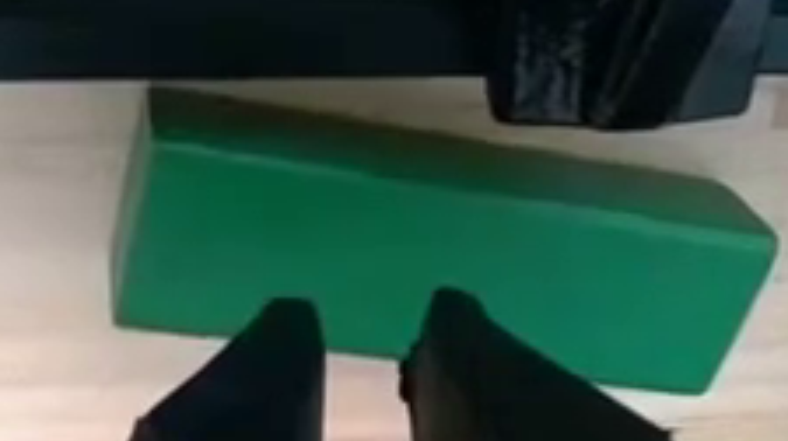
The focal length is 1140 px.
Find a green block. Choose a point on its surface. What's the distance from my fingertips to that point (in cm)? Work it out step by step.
Where the fingertips would meet: at (376, 336), depth ≈ 10.9 cm
Green block: at (337, 211), depth ≈ 12.2 cm
Ahead = object depth - fingertip depth = 12.2 - 10.9 = 1.3 cm
Right of the fingertips ≈ -0.3 cm
Down from the fingertips ≈ -1.1 cm
Distance = sqrt(ahead^2 + right^2 + down^2) = sqrt(1.3^2 + (-0.3)^2 + (-1.1)^2) = 1.7 cm
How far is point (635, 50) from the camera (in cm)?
10.0
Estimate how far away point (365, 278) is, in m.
0.127
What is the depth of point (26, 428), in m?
0.146
